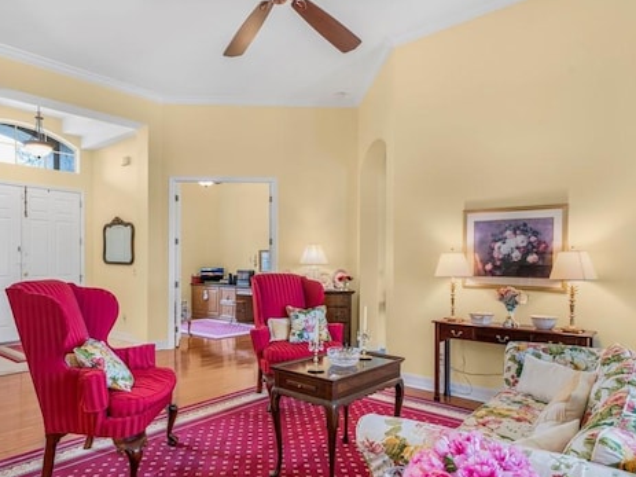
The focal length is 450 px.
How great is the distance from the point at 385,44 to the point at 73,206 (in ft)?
18.3

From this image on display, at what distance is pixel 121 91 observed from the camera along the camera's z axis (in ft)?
18.7

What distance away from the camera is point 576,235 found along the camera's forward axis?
12.2 ft

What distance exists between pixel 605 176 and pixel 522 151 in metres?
0.64

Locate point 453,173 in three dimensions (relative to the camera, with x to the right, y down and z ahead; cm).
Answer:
(127, -61, 437)

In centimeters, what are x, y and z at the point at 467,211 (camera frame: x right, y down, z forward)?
(137, -25, 427)

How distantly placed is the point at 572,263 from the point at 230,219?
7.36 meters

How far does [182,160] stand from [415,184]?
10.9 feet

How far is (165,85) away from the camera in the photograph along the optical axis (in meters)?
5.80

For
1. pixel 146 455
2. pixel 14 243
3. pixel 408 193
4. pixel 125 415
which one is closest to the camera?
pixel 125 415

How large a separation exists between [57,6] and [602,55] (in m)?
4.50

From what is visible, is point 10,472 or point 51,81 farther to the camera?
point 51,81

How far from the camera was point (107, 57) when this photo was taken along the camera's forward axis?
487 cm

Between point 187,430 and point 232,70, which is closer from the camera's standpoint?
point 187,430

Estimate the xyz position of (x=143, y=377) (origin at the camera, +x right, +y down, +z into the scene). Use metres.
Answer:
(-1.16, 0.92, 2.89)

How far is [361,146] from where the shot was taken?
20.6 feet

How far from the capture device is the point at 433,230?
14.6 ft

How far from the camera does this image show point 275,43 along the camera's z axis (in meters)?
4.72

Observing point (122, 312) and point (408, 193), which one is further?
point (122, 312)

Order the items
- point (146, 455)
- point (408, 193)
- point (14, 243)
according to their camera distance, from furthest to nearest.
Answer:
1. point (14, 243)
2. point (408, 193)
3. point (146, 455)

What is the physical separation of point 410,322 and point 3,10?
15.6 ft

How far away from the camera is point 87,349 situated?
252 cm

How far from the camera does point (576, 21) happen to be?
12.3ft
